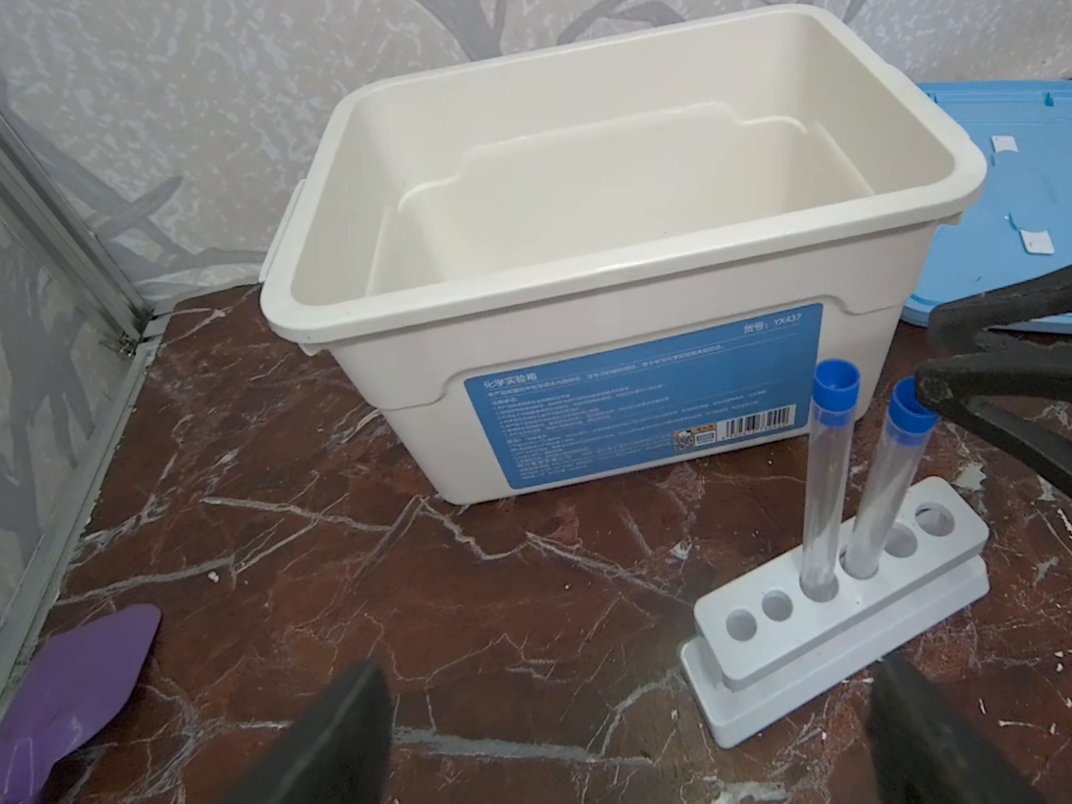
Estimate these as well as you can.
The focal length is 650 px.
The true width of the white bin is 306 mm.
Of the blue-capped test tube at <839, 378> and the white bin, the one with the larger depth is the white bin.
